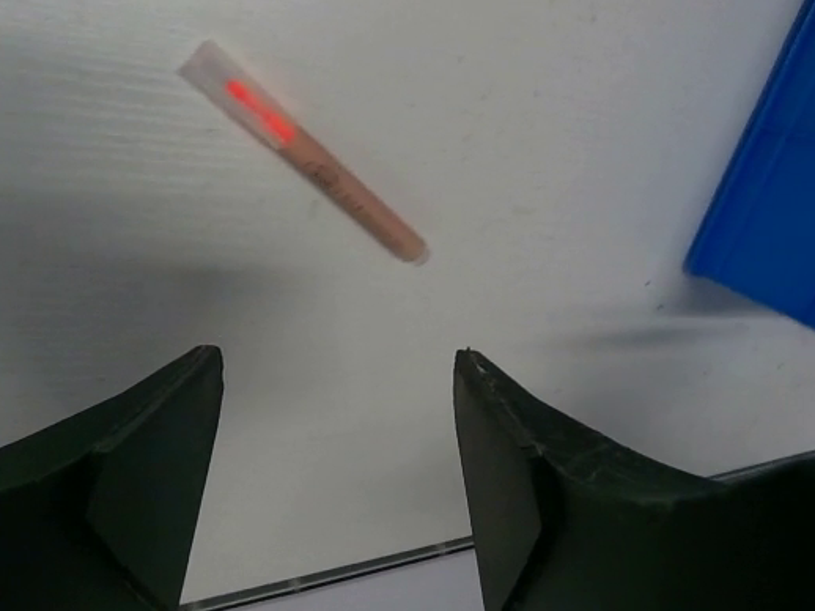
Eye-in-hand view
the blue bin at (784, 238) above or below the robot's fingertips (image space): Above.
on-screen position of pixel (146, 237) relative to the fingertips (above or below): Above.
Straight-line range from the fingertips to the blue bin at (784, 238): 272 mm.
